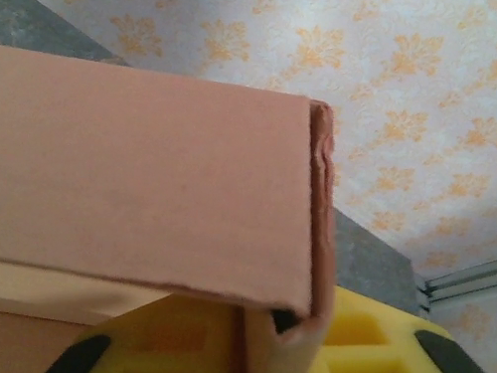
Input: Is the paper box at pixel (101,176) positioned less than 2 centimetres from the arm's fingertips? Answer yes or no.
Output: No.
